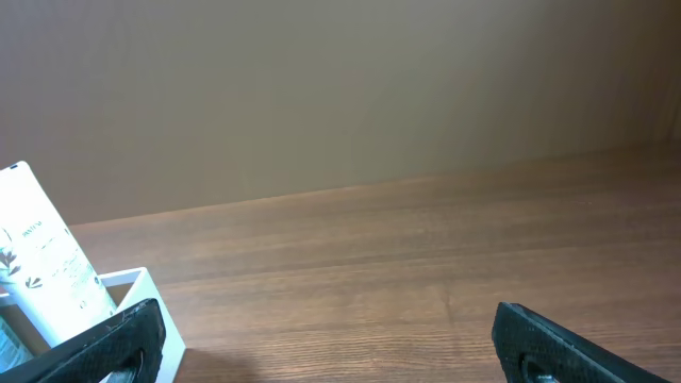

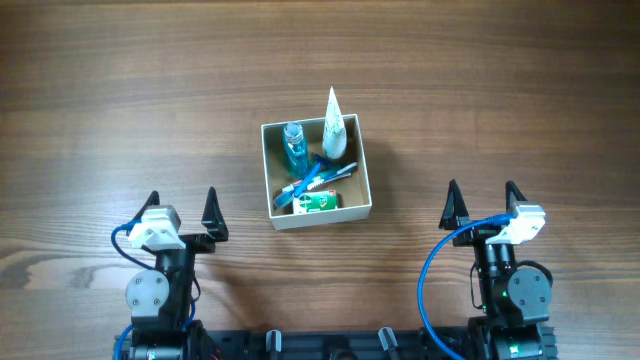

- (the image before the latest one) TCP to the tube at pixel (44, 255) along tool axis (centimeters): 13
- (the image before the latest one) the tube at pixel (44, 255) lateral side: left
